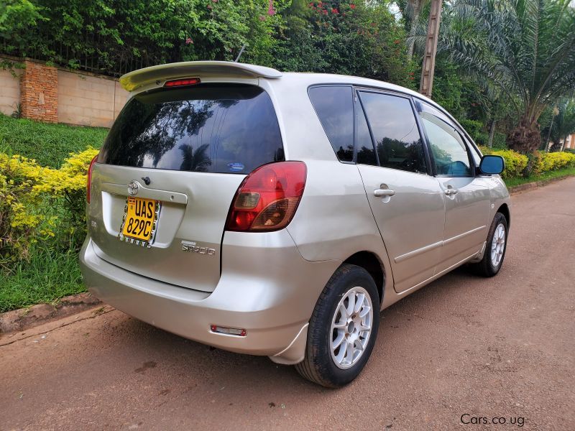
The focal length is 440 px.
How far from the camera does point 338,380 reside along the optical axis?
2.46m

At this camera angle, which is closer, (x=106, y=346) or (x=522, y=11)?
(x=106, y=346)

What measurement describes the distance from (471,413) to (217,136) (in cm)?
201

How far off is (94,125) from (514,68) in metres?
11.7

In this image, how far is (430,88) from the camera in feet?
31.0

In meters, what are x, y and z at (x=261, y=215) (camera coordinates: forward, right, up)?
(2.06, -0.12, 0.00)

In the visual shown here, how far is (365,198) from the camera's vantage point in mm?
2514

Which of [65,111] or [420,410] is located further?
[65,111]

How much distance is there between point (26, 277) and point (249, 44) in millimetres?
9323

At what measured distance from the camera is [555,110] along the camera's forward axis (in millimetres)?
23562

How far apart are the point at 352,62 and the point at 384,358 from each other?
13.9 meters

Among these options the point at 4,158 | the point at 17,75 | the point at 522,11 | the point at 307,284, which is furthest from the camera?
the point at 522,11

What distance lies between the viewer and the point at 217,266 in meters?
2.10

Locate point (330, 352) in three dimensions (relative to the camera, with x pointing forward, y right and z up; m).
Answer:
(2.38, 0.24, -0.74)

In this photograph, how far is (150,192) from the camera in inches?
91.0

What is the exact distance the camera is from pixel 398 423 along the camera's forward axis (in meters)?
2.28

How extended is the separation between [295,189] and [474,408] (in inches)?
61.9

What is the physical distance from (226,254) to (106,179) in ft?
3.44

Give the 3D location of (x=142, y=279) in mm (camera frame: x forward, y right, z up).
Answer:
(2383, -788, -350)

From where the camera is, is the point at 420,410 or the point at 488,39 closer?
the point at 420,410

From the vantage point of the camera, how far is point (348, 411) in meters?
2.35

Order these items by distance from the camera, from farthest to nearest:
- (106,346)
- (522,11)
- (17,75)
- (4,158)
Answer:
1. (522,11)
2. (17,75)
3. (4,158)
4. (106,346)

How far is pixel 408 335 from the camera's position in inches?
129
